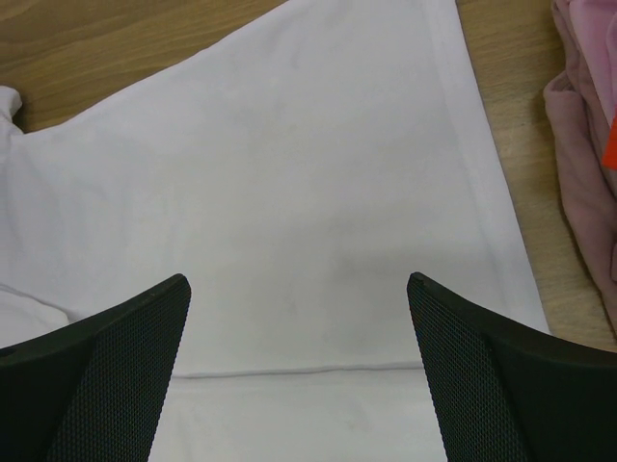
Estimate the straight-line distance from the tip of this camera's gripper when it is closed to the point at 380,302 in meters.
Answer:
0.12

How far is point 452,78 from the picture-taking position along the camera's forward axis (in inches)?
9.00

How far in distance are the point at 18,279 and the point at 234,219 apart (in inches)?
9.42

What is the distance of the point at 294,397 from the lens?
0.28m

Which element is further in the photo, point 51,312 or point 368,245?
point 51,312

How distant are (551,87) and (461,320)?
0.570 ft

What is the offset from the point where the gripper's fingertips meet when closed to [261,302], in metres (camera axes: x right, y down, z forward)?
(-0.030, 0.032, 0.131)

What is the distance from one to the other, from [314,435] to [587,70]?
0.28 metres

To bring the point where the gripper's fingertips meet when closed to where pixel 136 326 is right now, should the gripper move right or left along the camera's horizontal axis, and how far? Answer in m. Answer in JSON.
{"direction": "left", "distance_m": 0.043}

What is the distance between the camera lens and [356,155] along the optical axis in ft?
0.82

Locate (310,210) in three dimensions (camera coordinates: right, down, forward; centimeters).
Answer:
(0.0, -1.6, 26.2)

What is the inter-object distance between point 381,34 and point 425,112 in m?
0.06

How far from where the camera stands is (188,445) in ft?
1.02

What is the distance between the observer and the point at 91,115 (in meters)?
0.31

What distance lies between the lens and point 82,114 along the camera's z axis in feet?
1.03

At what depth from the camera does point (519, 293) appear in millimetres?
228

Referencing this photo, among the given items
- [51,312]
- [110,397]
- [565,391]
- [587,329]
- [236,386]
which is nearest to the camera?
[565,391]

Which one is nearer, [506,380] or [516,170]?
[506,380]

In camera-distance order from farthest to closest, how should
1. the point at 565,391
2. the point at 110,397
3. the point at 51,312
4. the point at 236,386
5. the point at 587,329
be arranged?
the point at 51,312 → the point at 236,386 → the point at 587,329 → the point at 110,397 → the point at 565,391

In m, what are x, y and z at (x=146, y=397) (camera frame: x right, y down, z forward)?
(-0.049, 0.049, 0.111)

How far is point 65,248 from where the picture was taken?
33.3 cm

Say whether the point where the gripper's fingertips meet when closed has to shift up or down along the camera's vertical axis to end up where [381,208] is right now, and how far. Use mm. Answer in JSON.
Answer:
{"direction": "up", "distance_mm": 36}

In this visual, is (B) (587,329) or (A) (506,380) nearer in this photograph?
(A) (506,380)

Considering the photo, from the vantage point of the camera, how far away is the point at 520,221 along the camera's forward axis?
0.23 metres

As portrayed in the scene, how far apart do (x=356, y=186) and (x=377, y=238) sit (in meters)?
0.04

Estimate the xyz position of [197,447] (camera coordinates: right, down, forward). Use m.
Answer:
(-0.094, 0.177, 0.310)

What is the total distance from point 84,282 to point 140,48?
202 mm
